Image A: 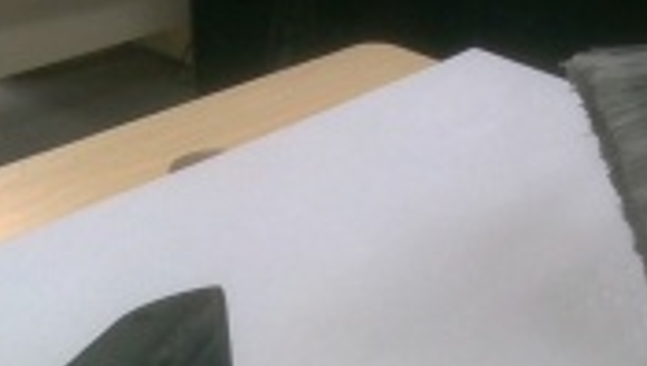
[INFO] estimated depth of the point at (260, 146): 493mm
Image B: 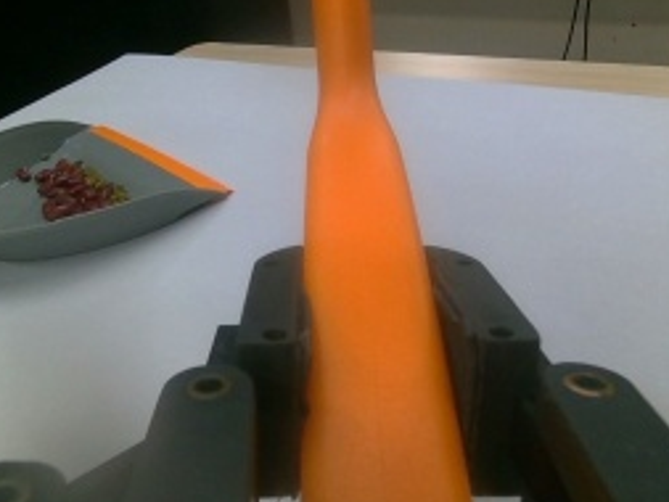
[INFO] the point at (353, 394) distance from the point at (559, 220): 221mm
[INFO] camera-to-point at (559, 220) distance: 274mm
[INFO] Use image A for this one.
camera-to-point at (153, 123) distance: 560mm
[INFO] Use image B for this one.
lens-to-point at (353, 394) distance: 81mm
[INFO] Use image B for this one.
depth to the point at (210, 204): 332mm
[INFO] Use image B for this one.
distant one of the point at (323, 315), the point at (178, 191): the point at (178, 191)
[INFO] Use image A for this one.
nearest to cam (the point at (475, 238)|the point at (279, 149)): the point at (475, 238)
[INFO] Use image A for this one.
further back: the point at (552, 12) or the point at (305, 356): the point at (552, 12)
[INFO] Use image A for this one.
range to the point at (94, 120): 1854mm
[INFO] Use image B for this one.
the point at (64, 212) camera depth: 342mm
